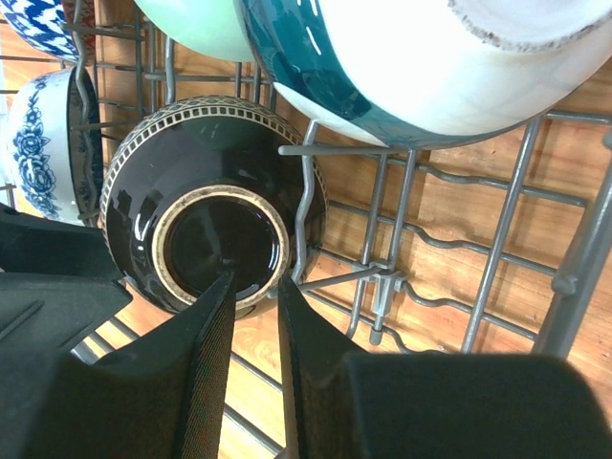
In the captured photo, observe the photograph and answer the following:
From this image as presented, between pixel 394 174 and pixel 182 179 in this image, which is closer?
pixel 182 179

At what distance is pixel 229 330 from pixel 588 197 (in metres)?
0.139

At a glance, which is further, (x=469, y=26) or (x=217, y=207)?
(x=217, y=207)

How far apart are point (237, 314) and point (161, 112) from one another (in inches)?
3.65

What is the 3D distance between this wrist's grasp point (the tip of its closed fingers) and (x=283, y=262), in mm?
23

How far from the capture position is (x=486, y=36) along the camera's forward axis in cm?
8.8

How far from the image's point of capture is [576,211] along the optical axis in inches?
6.45

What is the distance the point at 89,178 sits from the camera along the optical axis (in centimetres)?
26.3

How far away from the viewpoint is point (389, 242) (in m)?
0.212

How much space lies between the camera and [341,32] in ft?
0.296

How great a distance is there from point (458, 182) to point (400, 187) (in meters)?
0.033

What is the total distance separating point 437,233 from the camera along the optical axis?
0.645 feet

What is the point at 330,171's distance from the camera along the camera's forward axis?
0.223 metres

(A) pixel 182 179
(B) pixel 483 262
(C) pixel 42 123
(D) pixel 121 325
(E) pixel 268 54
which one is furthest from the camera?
(D) pixel 121 325

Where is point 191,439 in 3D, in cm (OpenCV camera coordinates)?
(-2.1, 3.8, 7.2)

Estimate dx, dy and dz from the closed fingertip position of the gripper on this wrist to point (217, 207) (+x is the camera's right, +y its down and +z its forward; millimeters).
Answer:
(-17, -27, 11)

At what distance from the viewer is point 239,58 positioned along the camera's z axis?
0.583 ft

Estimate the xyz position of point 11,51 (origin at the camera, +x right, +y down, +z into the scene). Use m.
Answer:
(-0.320, -0.194, 0.418)

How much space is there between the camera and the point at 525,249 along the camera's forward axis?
0.581ft

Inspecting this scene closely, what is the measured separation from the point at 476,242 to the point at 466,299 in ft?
0.092

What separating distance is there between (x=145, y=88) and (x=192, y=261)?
195mm

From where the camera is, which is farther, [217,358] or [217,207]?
[217,207]

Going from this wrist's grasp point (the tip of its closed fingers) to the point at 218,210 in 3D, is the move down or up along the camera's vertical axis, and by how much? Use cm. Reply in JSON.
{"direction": "up", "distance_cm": 2.6}

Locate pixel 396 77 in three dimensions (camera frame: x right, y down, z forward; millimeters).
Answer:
(20, -34, 94)

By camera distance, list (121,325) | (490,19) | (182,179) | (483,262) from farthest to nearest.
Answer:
1. (121,325)
2. (483,262)
3. (182,179)
4. (490,19)

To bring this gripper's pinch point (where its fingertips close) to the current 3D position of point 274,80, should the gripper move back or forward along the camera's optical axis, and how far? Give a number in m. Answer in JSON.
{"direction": "back", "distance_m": 0.031}

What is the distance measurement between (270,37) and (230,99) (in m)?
0.078
